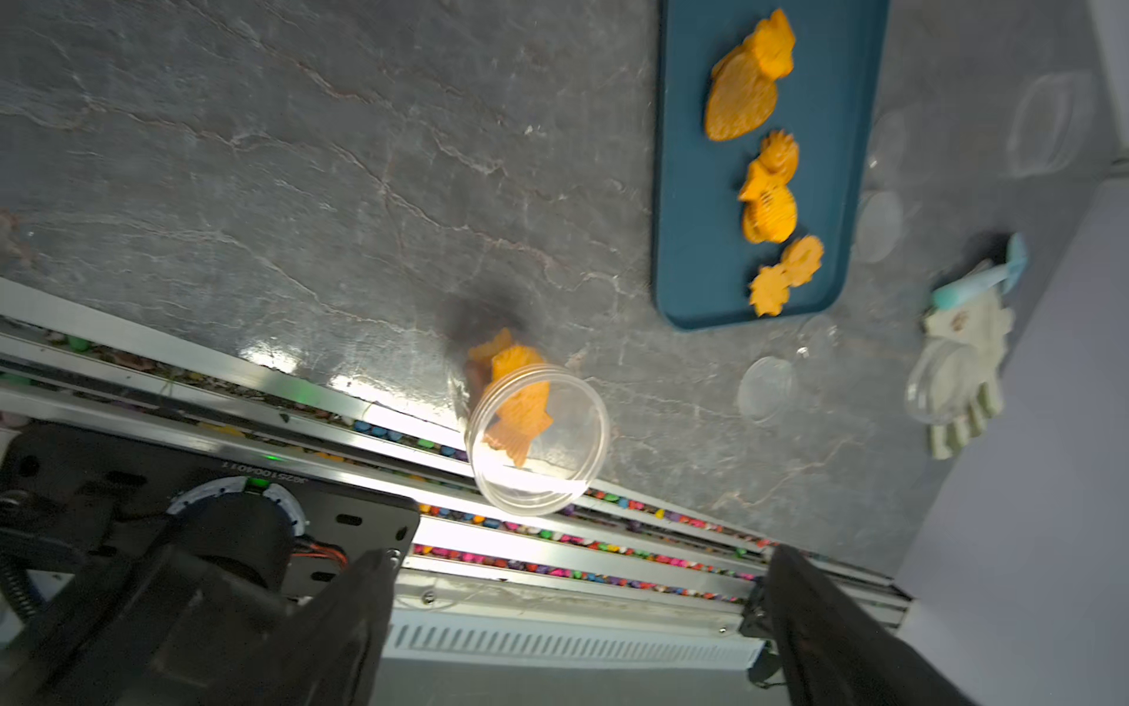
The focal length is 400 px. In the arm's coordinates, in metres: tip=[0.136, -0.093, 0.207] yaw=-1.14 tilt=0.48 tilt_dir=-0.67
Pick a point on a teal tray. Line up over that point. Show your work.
Teal tray: at (707, 263)
Where the gripper would land: (480, 417)
Offset right in the picture ≈ 0.209 m
Offset up in the picture ≈ 0.053 m
Picture right, in the arm's axes = (cos(yaw), sin(yaw)) = (cos(-1.14), sin(-1.14)) = (0.418, -0.909)
Picture up, in the arm's axes = (-sin(yaw), cos(yaw)) = (0.909, 0.418)
Move = offset right * picture right + offset up * picture up = 0.209 * (0.418, -0.909) + 0.053 * (0.909, 0.418) = (0.136, -0.168) m
Target = tip + move = (0.136, -0.093) + (0.136, -0.168) = (0.272, -0.261) m
Distance to move = sqrt(0.136^2 + (-0.168)^2) = 0.216 m
Lined up to begin with (within 0.02 m)? 0.216 >= 0.02, so no
